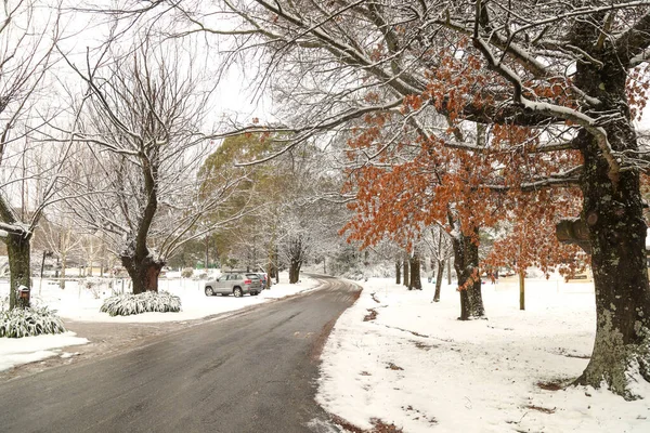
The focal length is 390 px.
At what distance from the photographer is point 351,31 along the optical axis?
20.7 feet

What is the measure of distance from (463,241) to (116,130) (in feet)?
40.9

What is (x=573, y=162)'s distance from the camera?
808 cm

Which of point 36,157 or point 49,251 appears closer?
point 36,157

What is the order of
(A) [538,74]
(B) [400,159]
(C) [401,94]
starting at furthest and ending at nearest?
1. (B) [400,159]
2. (C) [401,94]
3. (A) [538,74]

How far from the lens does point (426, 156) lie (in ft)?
21.5

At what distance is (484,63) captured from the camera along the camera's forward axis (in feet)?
19.6

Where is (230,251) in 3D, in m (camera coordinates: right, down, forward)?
(-9.61, 3.57, 39.38)

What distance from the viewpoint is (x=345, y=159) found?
41.4ft

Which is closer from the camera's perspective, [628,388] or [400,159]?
[628,388]

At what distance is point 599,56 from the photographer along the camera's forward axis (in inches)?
222

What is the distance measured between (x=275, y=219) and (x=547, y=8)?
26730mm

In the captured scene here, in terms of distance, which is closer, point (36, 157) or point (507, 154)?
point (507, 154)

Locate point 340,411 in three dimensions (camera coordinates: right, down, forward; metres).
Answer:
(0.19, 2.42, 4.81)

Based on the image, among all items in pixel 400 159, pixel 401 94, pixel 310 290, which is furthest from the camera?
pixel 310 290

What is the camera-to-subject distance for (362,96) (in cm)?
869

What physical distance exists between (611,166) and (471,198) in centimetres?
192

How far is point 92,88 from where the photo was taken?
33.0 feet

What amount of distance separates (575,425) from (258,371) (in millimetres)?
4566

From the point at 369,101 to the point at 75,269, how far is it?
3145 inches

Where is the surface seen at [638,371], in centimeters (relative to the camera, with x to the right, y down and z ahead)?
(384, 190, 476)

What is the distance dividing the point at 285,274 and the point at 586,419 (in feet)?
195

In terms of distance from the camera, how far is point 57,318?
32.9 feet
